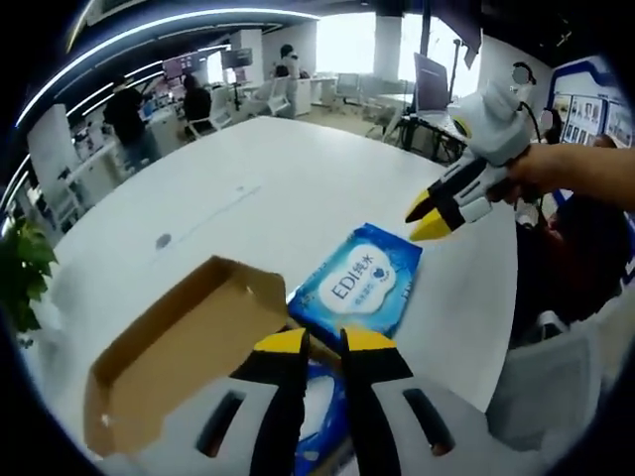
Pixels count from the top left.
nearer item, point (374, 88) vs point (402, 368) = Point (402, 368)
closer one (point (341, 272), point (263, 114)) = Point (341, 272)
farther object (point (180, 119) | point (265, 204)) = Point (180, 119)
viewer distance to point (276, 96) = 7.7 ft
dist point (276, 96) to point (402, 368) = 10.2 ft
